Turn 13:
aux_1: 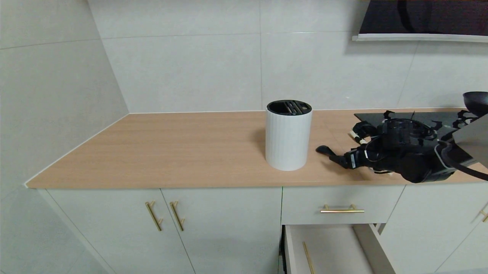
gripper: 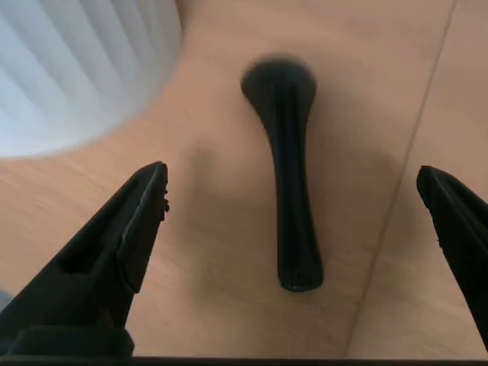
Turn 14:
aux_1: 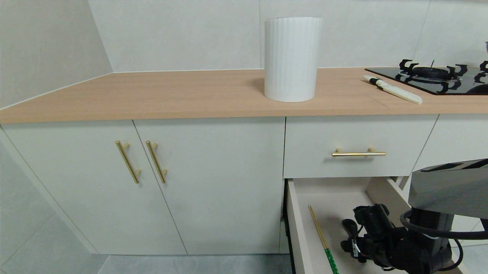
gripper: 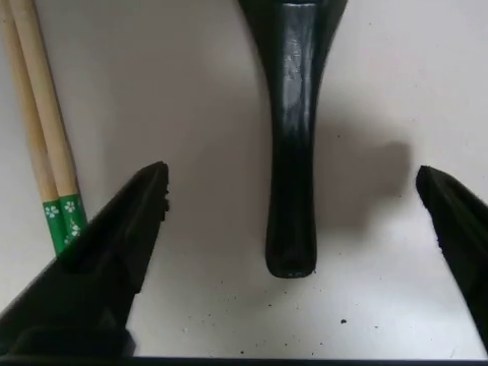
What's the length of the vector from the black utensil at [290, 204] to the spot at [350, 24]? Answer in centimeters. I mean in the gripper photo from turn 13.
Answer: 17.8 centimeters
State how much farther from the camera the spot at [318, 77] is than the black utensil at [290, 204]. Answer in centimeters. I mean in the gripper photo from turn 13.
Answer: 5.9 centimeters
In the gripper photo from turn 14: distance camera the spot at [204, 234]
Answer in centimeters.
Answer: 14.4 centimeters
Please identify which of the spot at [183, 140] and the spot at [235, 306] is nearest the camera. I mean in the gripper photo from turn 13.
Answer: The spot at [235, 306]
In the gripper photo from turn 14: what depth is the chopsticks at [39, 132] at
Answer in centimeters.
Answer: 14.0 centimeters
